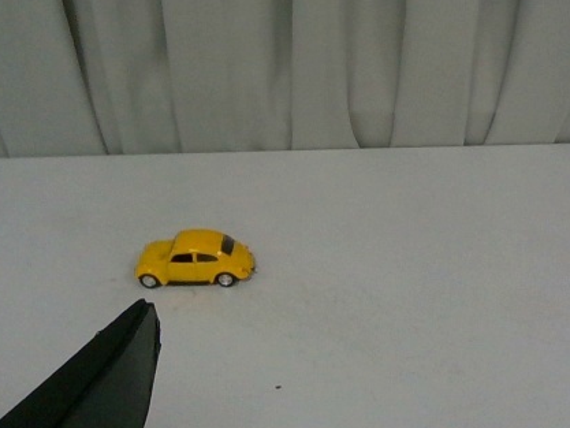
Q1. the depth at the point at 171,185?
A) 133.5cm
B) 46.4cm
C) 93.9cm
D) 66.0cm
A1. D) 66.0cm

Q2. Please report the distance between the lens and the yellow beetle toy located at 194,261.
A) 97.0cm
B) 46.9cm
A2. B) 46.9cm

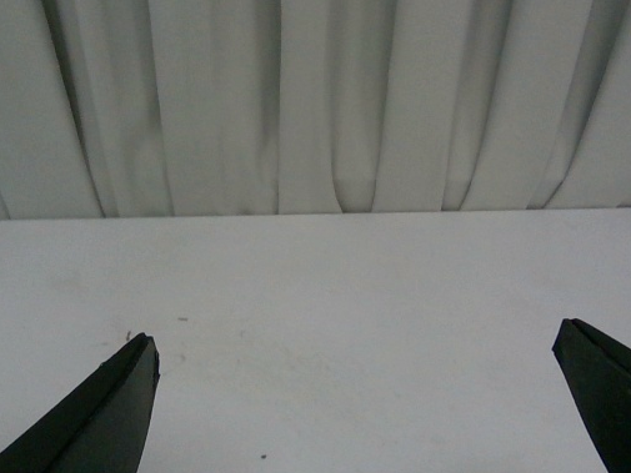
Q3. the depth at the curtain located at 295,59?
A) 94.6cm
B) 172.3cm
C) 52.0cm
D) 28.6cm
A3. C) 52.0cm

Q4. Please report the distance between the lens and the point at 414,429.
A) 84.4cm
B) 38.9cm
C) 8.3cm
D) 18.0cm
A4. B) 38.9cm

